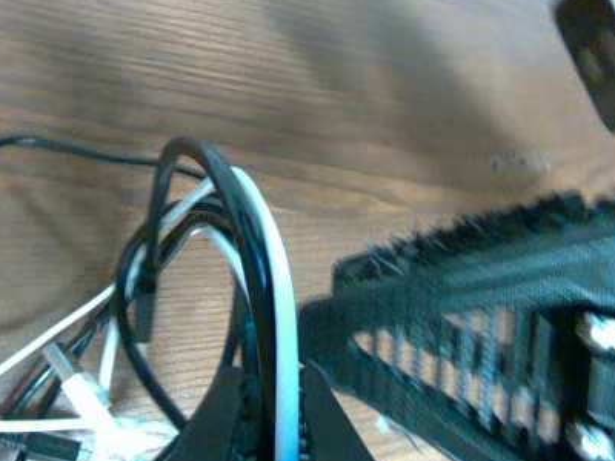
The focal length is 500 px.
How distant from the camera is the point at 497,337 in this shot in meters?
0.11

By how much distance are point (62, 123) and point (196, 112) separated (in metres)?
0.08

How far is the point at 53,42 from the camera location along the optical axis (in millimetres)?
263

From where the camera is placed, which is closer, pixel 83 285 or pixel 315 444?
pixel 315 444

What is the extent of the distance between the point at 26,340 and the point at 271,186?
6.40 inches

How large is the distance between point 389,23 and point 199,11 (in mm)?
165

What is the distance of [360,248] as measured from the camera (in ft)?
1.13

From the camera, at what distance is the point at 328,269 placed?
32.7cm

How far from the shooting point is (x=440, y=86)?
42.2 centimetres

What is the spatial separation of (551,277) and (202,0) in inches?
11.68

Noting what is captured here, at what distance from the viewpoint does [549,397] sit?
10.1 centimetres

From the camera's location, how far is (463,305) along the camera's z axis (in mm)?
105

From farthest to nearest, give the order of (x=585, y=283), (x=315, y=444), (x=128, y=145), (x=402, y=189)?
1. (x=402, y=189)
2. (x=128, y=145)
3. (x=585, y=283)
4. (x=315, y=444)

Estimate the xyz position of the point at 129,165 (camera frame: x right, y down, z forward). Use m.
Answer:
(-0.099, -0.036, 0.272)

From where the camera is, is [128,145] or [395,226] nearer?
[128,145]

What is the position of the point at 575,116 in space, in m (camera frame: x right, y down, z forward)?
(0.270, -0.116, 0.520)

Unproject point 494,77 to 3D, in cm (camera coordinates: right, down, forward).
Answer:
(16.9, -13.9, 46.2)

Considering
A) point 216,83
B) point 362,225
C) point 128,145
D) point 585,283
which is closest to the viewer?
point 585,283

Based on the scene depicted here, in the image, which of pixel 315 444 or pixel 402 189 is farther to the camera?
pixel 402 189

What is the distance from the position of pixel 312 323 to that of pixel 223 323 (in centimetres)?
17.3

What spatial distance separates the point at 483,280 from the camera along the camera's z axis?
0.10m

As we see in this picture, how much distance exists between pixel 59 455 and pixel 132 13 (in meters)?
0.24

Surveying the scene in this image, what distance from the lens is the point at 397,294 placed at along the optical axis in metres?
0.11
